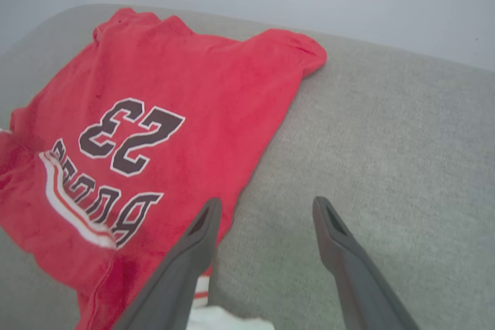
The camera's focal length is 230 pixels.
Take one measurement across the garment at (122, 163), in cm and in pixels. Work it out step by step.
Actual span ≈ 33.4 cm
Edges: (21, 248), (283, 30)
Span in the image = √((283 − 21)² + (248 − 30)²) = 341 px
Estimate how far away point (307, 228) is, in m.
0.179
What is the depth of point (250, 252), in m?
0.178
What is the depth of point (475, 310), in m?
0.147
